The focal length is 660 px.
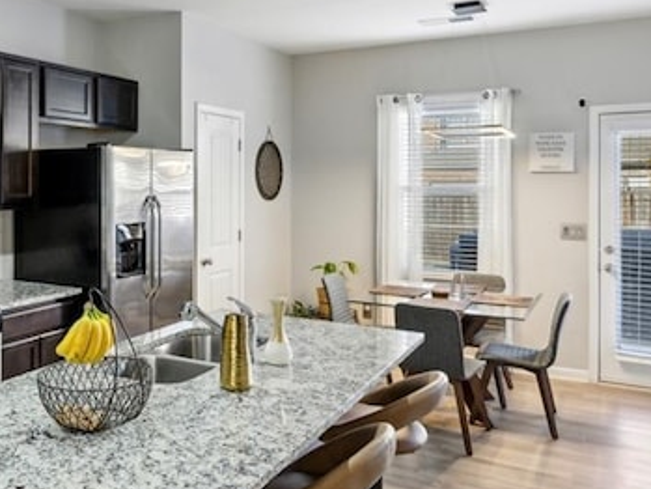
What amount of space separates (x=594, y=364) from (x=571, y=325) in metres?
0.33

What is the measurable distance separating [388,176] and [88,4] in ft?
9.67

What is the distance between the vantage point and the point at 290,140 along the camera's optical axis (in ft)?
20.8

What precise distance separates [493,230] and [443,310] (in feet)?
6.43

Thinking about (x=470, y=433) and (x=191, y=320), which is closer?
(x=191, y=320)

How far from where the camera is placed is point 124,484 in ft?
4.56

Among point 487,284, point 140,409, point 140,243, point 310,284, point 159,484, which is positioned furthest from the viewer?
point 310,284

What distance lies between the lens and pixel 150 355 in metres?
2.34

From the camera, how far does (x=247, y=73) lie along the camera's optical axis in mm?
5499

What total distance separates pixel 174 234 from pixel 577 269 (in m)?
3.23

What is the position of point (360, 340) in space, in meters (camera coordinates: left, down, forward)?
(-0.13, 0.38, 2.71)

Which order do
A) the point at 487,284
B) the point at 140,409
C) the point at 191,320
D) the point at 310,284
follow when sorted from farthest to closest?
the point at 310,284 → the point at 487,284 → the point at 191,320 → the point at 140,409

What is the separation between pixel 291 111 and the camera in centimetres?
636

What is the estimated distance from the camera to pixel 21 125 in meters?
3.69

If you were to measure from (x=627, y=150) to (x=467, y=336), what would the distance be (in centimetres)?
204

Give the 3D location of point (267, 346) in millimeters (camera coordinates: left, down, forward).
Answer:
(207, 350, 2312)

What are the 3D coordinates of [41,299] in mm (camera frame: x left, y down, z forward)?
(1593, 312, 3558)

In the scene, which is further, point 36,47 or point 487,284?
point 487,284

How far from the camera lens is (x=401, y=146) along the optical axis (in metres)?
5.97

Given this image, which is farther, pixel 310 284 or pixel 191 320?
pixel 310 284

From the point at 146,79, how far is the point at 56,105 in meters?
0.89

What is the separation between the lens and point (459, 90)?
5753 mm

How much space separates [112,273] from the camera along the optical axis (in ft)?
12.4
